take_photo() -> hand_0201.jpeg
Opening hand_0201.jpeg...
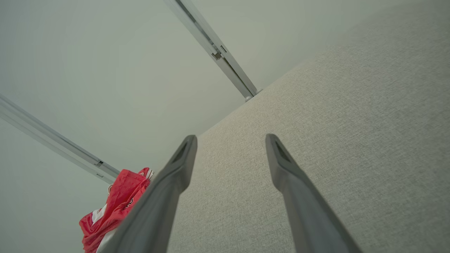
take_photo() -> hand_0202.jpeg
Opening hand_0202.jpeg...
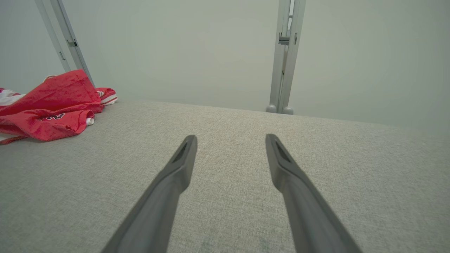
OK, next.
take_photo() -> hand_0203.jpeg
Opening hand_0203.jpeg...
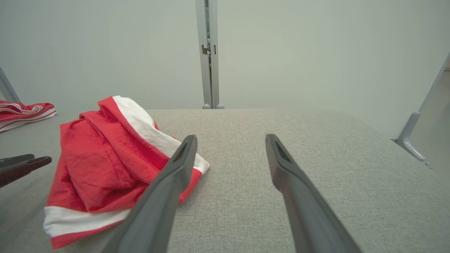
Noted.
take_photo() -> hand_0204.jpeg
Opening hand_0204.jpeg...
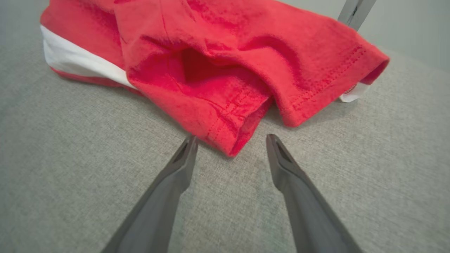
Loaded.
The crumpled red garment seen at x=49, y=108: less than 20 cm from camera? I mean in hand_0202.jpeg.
no
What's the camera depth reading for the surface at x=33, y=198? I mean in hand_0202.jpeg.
The camera is 19.2 cm from the surface at x=33, y=198.
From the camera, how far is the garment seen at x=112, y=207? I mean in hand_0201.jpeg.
Its depth is about 51.0 cm.
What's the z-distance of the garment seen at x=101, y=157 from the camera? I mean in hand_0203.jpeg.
It's about 19.0 cm away.
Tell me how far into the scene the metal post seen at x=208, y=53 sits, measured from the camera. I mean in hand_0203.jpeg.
Depth: 73.3 cm.
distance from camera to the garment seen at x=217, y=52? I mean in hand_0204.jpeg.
The camera is 11.8 cm from the garment seen at x=217, y=52.
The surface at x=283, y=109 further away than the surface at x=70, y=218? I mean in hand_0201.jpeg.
no
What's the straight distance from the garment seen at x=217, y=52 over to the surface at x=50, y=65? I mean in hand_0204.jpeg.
Looks like 16.2 cm.
